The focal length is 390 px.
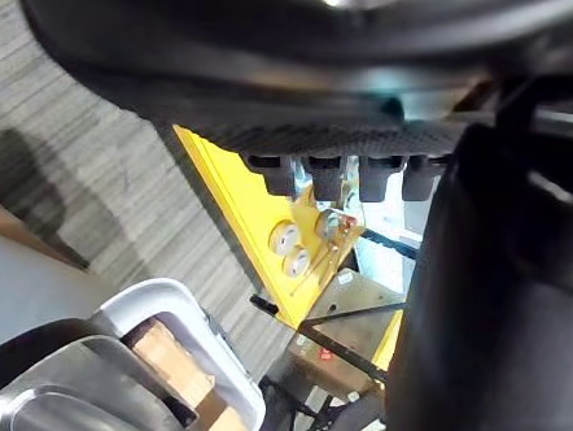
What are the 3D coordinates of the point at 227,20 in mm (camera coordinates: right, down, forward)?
(-6, -20, 45)

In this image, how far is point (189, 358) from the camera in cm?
42.8

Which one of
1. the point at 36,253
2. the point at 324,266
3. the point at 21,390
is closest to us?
the point at 21,390

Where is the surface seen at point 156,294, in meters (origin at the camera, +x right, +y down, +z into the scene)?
(-0.122, 0.077, 0.390)

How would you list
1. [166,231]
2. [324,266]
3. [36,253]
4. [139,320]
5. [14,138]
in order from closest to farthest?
[139,320]
[36,253]
[14,138]
[166,231]
[324,266]

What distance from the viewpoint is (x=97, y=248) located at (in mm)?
964

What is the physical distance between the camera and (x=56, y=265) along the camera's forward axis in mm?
478

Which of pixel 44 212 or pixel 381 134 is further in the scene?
pixel 44 212

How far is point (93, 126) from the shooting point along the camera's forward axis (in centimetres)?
86.8

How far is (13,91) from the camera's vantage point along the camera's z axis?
747 mm

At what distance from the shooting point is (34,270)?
0.461 m

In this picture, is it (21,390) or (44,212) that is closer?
(21,390)

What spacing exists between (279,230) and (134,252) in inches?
14.16

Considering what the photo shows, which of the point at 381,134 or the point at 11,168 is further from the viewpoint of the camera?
the point at 11,168

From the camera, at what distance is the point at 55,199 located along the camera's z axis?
0.857 meters

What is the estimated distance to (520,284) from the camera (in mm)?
39

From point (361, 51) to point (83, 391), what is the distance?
1.249ft

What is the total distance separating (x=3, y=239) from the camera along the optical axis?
537mm

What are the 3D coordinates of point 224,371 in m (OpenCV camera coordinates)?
(-0.080, 0.209, 0.520)

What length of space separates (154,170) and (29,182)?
25.9cm

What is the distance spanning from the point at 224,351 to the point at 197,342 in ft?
0.226

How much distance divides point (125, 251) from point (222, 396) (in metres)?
0.562

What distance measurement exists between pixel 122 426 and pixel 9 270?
21.6cm
